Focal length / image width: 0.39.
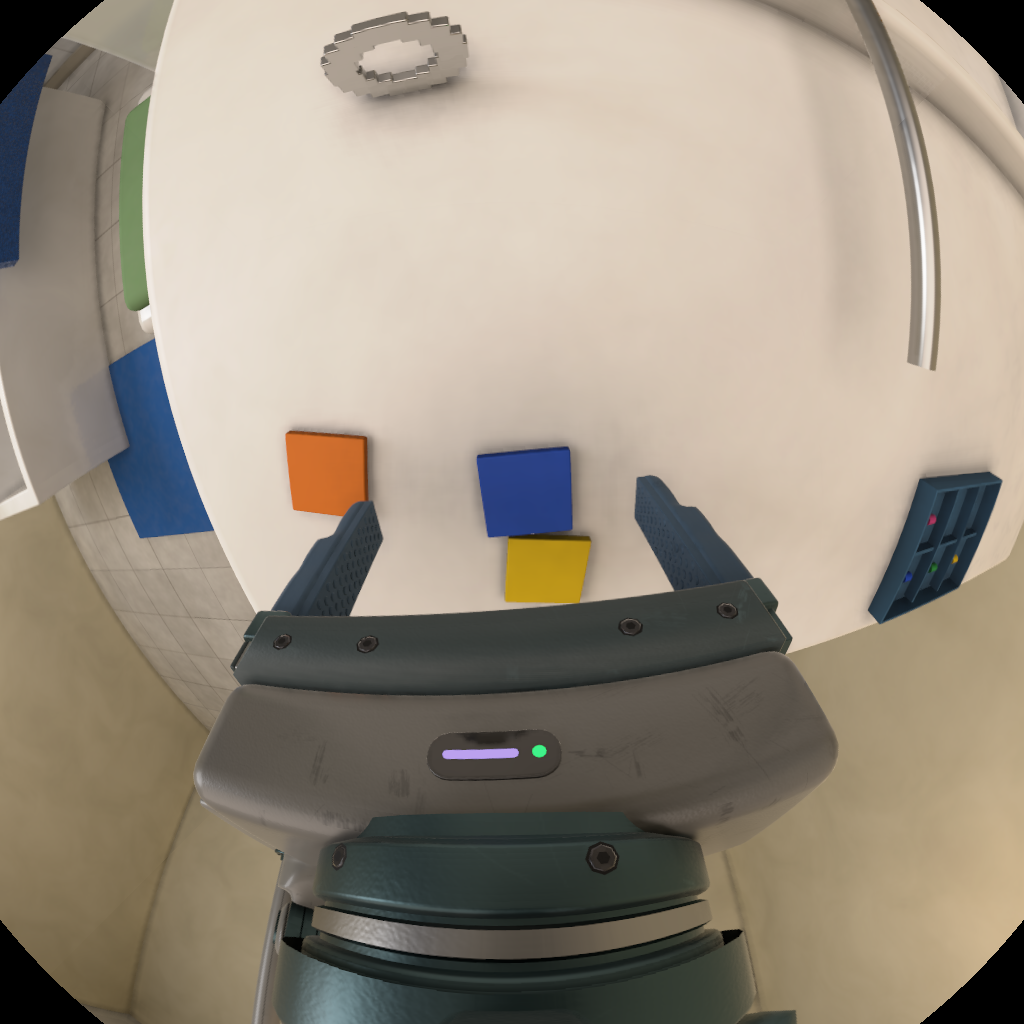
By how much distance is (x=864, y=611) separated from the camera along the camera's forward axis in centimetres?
25.9

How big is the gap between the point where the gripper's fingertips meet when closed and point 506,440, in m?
0.038

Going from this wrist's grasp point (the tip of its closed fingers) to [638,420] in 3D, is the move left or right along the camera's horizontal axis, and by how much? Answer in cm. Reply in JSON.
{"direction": "right", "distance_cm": 6.3}

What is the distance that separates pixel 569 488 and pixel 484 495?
4.1cm

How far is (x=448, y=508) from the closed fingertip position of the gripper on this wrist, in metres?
0.047

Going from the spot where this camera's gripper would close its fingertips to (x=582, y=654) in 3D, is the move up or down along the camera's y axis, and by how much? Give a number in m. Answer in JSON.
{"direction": "down", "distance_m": 0.026}

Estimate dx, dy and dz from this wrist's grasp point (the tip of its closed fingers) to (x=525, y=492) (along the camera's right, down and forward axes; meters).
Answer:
(0.009, -0.008, 0.026)

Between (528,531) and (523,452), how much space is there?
42 millimetres

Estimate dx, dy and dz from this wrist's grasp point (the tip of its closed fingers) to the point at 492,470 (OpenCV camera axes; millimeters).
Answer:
(-6, -18, 20)

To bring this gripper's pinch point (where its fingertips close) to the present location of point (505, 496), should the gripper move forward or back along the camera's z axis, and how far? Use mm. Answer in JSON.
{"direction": "forward", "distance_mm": 27}

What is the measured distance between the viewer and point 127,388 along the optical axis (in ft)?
3.046

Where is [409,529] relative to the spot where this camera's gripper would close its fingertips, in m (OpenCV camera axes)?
(-0.052, 0.011, 0.042)

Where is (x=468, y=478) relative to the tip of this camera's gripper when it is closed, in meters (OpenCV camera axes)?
(-0.018, -0.015, 0.028)

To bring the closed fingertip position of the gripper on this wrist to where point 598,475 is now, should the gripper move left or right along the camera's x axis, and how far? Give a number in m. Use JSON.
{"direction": "right", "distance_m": 0.046}

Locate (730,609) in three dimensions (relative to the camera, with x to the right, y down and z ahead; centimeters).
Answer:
(4.3, 1.9, 6.8)

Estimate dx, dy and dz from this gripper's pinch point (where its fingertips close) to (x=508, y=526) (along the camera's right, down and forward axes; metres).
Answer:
(0.001, 0.009, 0.035)

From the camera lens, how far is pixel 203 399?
165 mm

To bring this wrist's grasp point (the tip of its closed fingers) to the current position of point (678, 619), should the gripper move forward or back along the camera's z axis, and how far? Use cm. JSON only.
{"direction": "back", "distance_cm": 9.5}

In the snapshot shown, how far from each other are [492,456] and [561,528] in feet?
0.170

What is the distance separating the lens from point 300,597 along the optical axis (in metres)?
0.103
